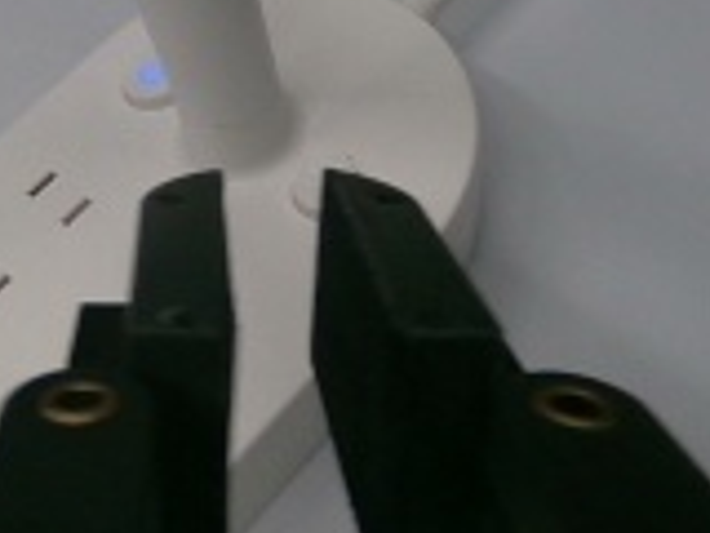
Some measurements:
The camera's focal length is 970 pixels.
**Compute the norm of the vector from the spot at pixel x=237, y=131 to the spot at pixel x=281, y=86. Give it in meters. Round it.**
0.03 meters

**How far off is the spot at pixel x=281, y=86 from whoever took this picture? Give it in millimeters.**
216 millimeters

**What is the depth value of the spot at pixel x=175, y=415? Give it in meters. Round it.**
0.08 meters

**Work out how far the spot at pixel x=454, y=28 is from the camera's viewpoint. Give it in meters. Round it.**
0.26 meters

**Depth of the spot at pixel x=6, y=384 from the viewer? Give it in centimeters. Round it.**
19 centimeters

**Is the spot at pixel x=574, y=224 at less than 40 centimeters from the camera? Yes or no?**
yes

